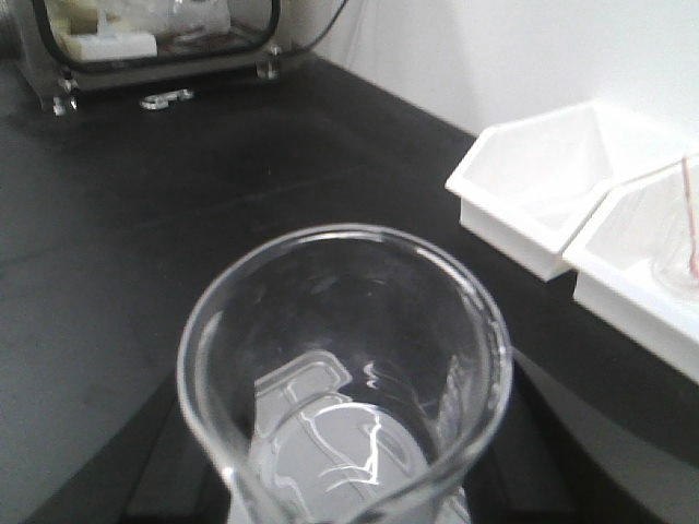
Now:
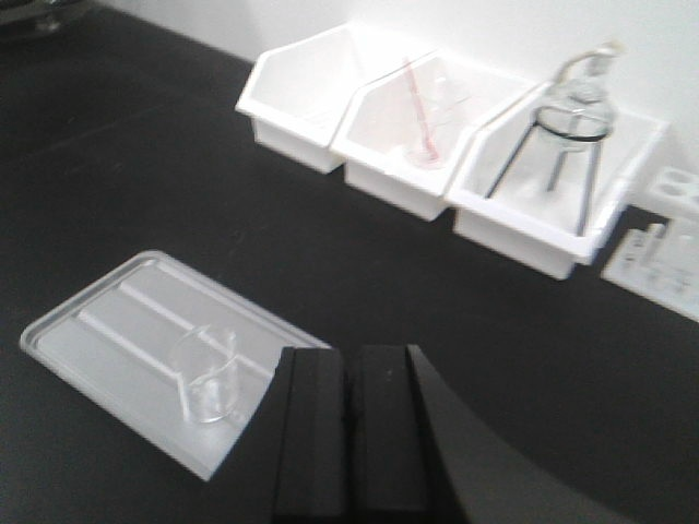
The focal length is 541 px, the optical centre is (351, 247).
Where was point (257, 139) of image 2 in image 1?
[462, 220]
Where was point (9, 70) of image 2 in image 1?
[224, 113]
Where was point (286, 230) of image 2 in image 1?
hidden
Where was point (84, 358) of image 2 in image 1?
hidden
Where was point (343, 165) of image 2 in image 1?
[571, 276]
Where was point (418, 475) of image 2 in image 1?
on the gripper
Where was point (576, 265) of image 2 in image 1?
out of view
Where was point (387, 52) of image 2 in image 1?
[643, 140]
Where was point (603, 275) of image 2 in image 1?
out of view
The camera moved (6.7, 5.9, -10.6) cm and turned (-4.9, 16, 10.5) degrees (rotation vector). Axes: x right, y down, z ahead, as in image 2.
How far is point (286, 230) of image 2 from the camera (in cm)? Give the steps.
Same point in image 1: hidden, so can't triangulate
Estimated depth ~ 61.9 cm
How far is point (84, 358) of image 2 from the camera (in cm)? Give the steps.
Same point in image 1: hidden, so can't triangulate
Estimated depth ~ 45.7 cm
